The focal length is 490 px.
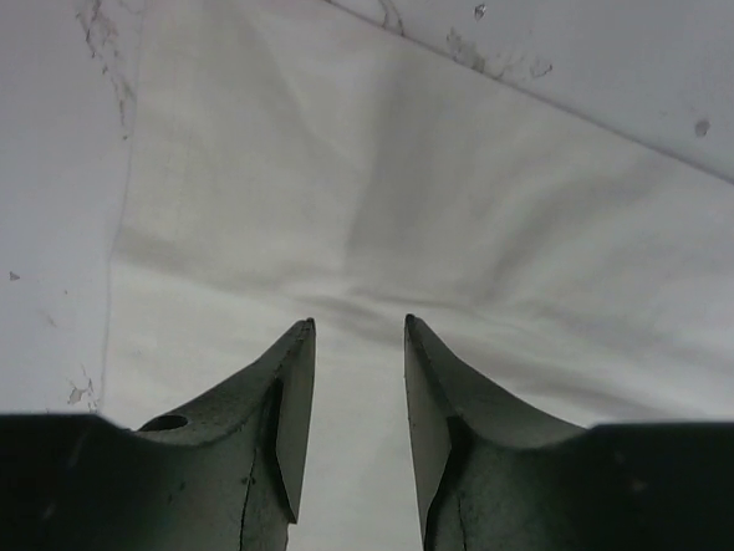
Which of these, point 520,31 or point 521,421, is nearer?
point 521,421

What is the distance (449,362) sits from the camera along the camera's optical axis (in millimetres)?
108

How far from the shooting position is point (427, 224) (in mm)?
173

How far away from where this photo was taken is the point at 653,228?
168mm

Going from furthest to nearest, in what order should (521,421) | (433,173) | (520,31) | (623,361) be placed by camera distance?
(623,361), (433,173), (520,31), (521,421)

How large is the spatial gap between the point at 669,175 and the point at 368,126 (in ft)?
0.330

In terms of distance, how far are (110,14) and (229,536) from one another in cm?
15.7

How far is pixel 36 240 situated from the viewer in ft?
0.610

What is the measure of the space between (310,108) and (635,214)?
0.115 m

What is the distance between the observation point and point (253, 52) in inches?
5.99

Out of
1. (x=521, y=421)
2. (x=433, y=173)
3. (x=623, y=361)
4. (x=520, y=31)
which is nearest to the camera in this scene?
(x=521, y=421)

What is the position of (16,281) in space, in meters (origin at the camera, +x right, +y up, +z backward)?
(-0.142, -0.003, -0.195)

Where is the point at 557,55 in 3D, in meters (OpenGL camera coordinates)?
(0.058, 0.067, -0.147)

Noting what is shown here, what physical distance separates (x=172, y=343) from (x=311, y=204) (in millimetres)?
87

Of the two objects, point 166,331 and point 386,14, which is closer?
point 386,14

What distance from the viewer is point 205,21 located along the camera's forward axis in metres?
0.149

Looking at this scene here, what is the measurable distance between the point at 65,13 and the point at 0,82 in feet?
0.115

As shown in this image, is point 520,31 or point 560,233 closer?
point 520,31

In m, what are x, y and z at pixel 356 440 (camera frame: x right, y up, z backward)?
(-0.005, -0.074, -0.218)

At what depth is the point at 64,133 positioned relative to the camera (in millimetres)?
167

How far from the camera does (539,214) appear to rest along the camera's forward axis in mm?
168

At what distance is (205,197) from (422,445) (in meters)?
0.117

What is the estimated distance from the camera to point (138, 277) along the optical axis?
0.190 metres
